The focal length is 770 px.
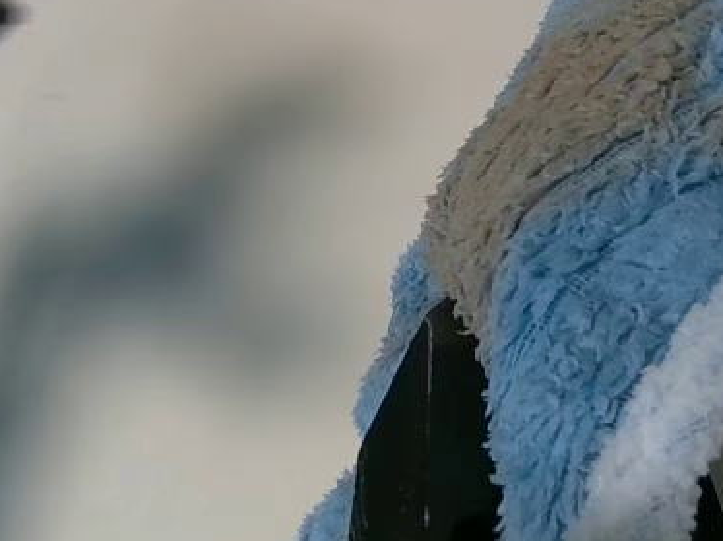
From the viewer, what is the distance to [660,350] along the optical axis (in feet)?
0.25

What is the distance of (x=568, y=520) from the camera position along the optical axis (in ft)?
0.24

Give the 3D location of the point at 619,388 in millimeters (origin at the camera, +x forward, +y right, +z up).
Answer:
(75, 26, -12)

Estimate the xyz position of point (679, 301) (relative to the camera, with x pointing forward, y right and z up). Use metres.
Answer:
(0.077, 0.033, -0.003)

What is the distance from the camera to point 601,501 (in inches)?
2.81

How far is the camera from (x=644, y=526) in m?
0.07

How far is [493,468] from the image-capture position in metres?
0.08

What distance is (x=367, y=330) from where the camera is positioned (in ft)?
0.80

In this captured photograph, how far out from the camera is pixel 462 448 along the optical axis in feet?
0.28

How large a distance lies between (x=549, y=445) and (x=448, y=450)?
0.01 metres

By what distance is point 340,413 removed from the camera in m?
0.24

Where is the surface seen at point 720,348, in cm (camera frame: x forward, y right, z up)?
(7.3, 3.6, -0.8)

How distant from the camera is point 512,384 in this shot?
0.271 feet
